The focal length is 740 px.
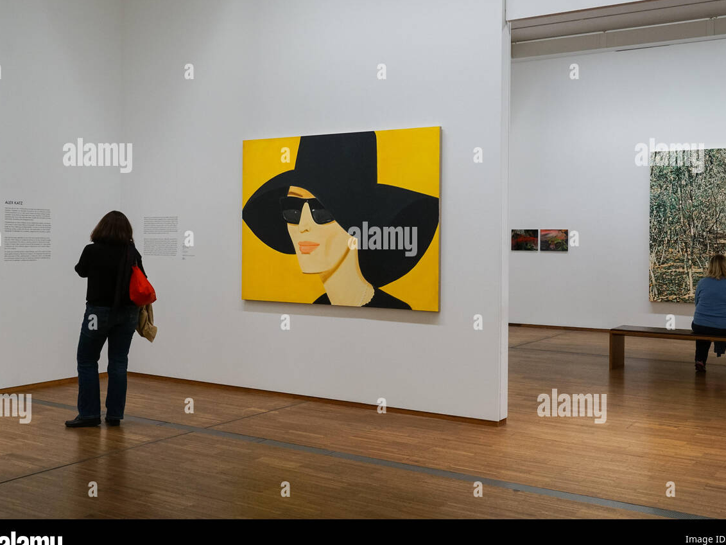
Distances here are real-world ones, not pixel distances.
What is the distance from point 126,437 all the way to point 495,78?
438 centimetres

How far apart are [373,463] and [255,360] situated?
2958mm

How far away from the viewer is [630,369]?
31.2ft

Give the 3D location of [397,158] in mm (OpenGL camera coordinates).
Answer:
(332, 1088, -7040)

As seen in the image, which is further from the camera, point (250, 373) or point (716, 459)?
point (250, 373)

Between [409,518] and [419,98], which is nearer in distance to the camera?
[409,518]

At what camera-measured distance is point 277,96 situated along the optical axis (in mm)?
7843

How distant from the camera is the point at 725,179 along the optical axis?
474 inches

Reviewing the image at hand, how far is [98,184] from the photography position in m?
8.78

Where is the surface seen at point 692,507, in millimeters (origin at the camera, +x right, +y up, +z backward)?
(1976, -1408, -4385)

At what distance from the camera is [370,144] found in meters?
7.19

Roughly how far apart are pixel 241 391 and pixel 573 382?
3.79 meters

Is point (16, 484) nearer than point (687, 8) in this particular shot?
Yes

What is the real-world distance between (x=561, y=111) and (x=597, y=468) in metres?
9.62

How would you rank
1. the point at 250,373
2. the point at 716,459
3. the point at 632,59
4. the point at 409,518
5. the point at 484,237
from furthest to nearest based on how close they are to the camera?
1. the point at 632,59
2. the point at 250,373
3. the point at 484,237
4. the point at 716,459
5. the point at 409,518

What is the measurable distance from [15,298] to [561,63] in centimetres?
1014

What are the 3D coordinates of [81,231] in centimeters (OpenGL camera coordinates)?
(-324, 48, -860)

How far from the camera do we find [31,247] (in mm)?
8070

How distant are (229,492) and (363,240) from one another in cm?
320

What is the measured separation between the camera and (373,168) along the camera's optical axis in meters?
7.18

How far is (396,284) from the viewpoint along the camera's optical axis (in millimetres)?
7073

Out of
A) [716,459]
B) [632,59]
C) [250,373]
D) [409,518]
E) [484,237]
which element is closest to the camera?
[409,518]

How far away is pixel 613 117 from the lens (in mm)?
12976
